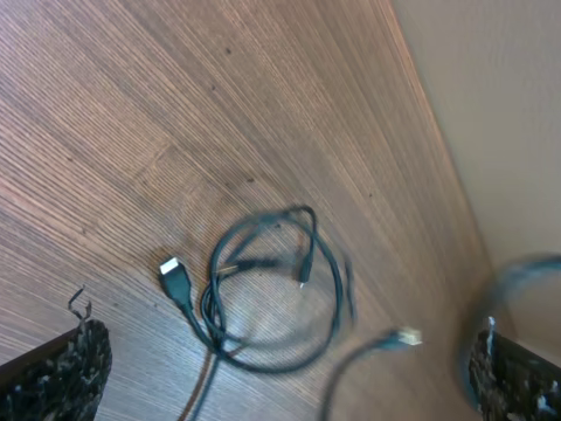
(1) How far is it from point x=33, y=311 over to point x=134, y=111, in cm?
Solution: Estimated: 14.6 cm.
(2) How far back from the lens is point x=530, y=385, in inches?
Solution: Maybe 2.8 in.
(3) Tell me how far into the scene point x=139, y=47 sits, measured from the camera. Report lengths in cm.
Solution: Estimated at 25.9 cm.
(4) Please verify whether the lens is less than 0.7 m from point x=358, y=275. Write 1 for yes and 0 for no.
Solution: 1
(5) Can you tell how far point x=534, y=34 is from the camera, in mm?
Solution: 343 mm or so.
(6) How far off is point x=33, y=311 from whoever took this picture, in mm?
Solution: 248 mm or so.
